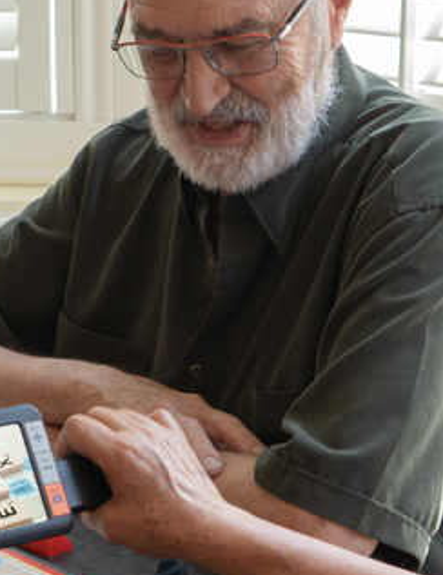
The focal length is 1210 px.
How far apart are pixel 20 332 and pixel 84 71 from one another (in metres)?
1.27

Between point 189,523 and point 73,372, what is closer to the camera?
point 189,523

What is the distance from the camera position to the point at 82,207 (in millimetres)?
1819

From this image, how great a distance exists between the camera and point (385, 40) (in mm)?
2542

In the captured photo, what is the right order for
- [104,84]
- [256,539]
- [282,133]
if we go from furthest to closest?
[104,84]
[282,133]
[256,539]

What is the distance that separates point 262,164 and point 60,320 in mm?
449

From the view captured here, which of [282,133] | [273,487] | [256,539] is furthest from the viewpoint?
[282,133]

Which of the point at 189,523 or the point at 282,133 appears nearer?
the point at 189,523

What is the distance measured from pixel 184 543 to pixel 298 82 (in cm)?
69

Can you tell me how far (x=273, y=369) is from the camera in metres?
1.50

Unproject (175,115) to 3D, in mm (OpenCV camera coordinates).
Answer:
(-59, -222, 1604)

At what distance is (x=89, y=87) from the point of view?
2993mm

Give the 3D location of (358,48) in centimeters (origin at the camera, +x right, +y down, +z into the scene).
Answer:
(29, -50, 260)

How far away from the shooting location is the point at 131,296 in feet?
5.77

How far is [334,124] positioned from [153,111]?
26cm

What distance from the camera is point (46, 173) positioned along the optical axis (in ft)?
9.96

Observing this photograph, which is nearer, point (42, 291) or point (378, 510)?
point (378, 510)

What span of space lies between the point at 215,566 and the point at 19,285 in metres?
0.88

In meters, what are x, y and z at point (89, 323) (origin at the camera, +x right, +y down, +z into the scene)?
(-0.19, 0.05, 1.79)

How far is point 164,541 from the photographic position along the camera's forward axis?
3.50 ft

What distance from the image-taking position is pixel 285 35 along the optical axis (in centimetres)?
152

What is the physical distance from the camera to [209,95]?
5.07 ft

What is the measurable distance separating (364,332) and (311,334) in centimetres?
16
